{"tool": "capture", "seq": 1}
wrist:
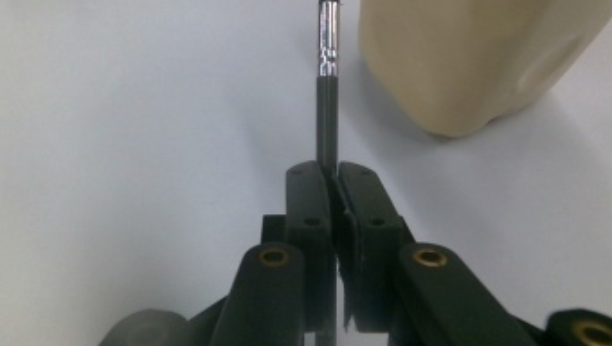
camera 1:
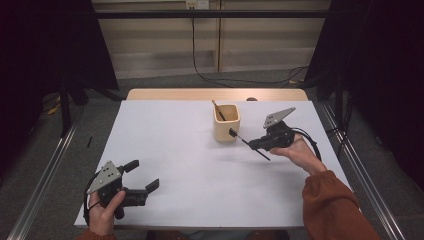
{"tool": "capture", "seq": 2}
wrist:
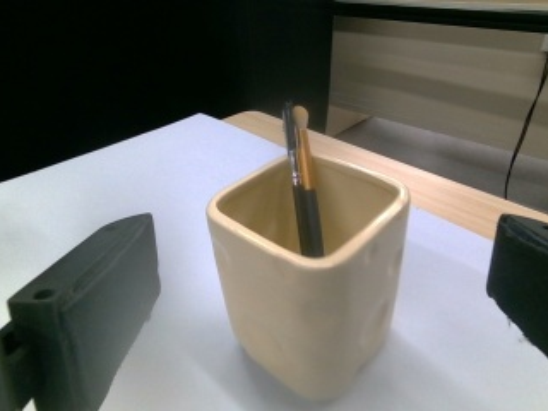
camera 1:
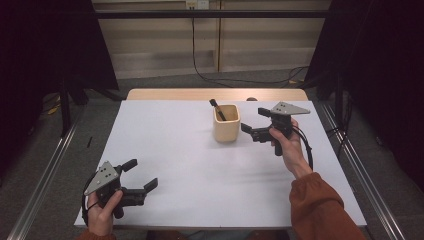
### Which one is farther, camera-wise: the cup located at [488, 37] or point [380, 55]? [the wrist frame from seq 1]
Point [380, 55].

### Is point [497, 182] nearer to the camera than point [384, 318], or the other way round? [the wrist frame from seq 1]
Point [384, 318].

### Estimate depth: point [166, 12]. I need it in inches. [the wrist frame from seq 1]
9.9 inches.

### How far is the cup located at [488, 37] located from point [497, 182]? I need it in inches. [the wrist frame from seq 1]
3.1 inches.

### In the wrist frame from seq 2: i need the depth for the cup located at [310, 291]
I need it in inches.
6.0 inches.

